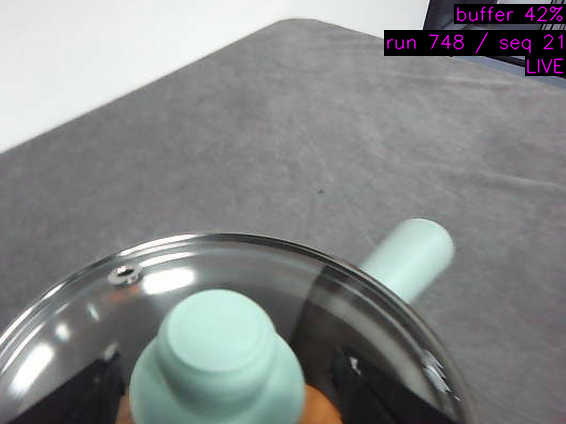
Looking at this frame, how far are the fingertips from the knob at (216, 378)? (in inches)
0.3 inches
